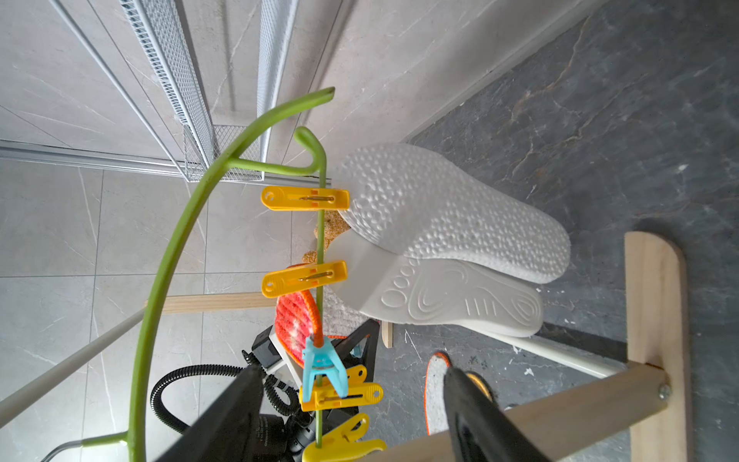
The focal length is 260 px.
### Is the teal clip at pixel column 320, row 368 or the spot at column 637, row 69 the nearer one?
Of the teal clip at pixel column 320, row 368 and the spot at column 637, row 69, the lower depth value goes to the teal clip at pixel column 320, row 368.

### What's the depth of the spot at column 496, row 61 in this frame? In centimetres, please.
Relative to the camera, the spot at column 496, row 61 sits at a depth of 33.8 cm.

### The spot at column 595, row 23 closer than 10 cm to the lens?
No

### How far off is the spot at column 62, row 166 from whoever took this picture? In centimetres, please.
As far as I can tell, the spot at column 62, row 166 is 67.0 cm from the camera.

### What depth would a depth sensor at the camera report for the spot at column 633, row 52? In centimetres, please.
As far as I can tell, the spot at column 633, row 52 is 22.5 cm from the camera.

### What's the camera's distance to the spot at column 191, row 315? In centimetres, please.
The distance between the lens and the spot at column 191, row 315 is 74.7 cm.

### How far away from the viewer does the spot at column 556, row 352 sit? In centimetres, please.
In this image, the depth of the spot at column 556, row 352 is roughly 26.9 cm.

